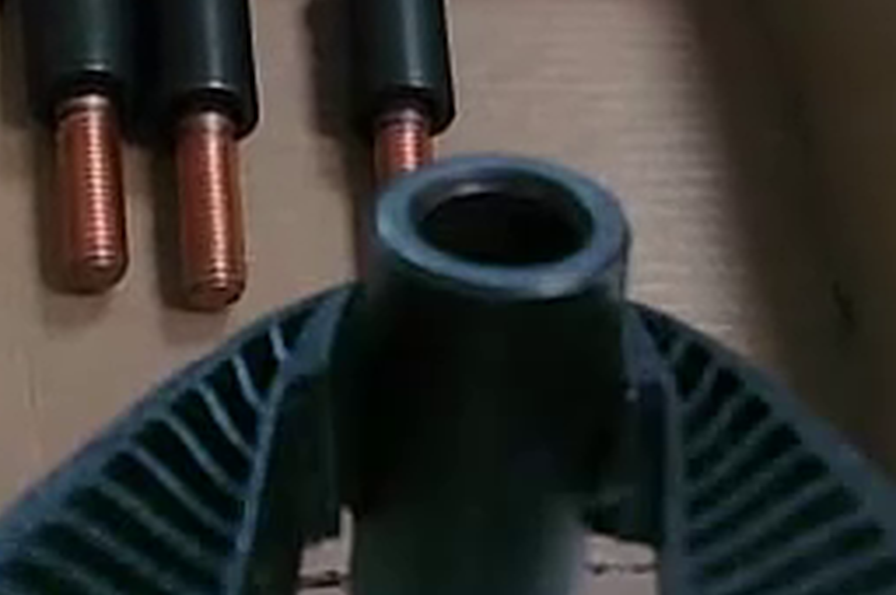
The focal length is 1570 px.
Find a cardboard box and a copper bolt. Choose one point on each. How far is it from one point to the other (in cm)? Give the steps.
Cardboard box: pixel (698, 8), depth ≈ 29.5 cm
Copper bolt: pixel (208, 183), depth ≈ 24.3 cm
Difference in the image plane ≈ 8.6 cm
Depth difference = 29.5 - 24.3 = 5.2 cm
Total distance = sqrt(difference in the image plane^2 + depth difference^2) = sqrt(8.6^2 + 5.2^2) = 10.0 cm
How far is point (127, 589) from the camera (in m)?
0.095
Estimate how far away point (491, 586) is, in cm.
12.7
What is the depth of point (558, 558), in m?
0.128
